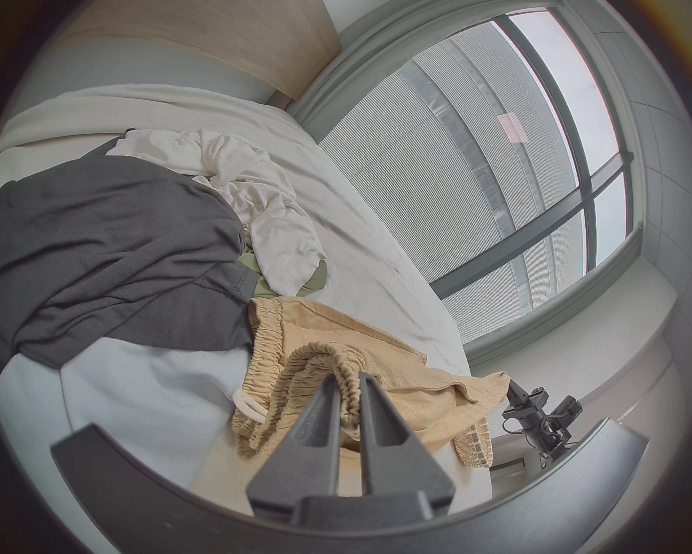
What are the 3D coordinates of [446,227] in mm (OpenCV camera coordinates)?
(698, -341, 1173)

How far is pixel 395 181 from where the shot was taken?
1.050 m

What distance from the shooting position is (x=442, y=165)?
95.1 centimetres

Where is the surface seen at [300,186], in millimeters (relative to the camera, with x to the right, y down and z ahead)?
(-112, -228, 436)

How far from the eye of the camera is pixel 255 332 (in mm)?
153

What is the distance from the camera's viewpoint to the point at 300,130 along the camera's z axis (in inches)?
29.49

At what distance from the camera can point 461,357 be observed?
3.209 feet

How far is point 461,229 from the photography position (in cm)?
115.7

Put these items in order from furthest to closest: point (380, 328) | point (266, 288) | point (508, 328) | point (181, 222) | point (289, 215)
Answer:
point (508, 328) → point (380, 328) → point (289, 215) → point (266, 288) → point (181, 222)

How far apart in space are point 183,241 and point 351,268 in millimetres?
344

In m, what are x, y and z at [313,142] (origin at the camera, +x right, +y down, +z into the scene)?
(-0.163, -0.678, 0.810)

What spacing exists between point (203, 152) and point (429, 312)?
0.924m

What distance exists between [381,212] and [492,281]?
1.059 meters

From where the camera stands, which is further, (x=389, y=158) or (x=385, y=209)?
(x=385, y=209)

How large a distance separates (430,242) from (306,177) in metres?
1.034

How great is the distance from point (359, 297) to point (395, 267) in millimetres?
371

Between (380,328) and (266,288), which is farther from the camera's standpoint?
(380,328)

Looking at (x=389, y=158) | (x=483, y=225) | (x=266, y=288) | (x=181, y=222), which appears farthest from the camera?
(x=483, y=225)

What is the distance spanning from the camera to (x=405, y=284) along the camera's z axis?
0.729 meters

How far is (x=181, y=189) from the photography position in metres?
0.129

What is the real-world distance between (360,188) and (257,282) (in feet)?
3.492

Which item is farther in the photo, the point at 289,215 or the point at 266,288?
the point at 289,215

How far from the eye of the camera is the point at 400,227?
1206mm
